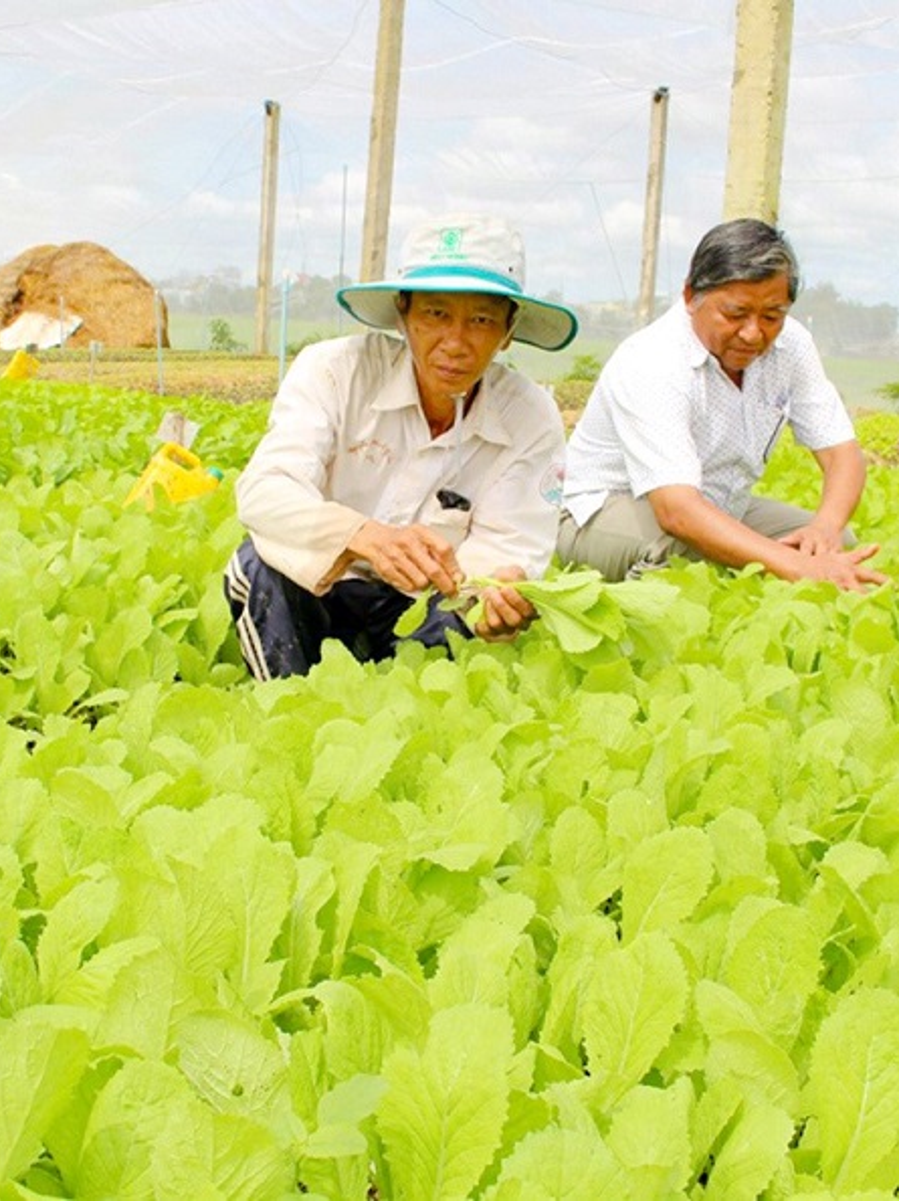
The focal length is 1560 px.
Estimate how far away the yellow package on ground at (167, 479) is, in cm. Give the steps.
Endpoints: (136, 481), (220, 481)
True size ≈ 30.4 cm
Size in the image = 220 - 136 = 84 px
Depth = focal length * true size / size in the image = 1560 * 30.4 / 84 = 564.6 cm
